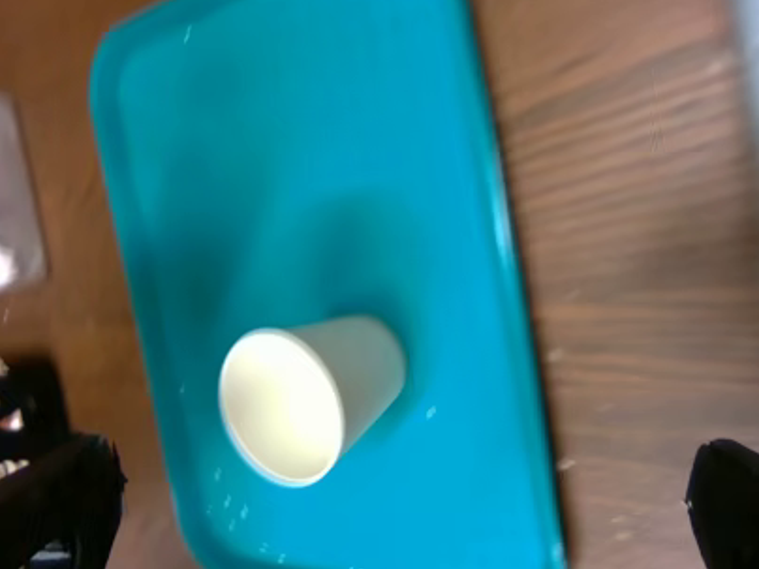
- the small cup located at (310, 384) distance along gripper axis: 16.7 cm.
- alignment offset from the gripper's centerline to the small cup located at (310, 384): Left: 4.6 cm; down: 11.0 cm.
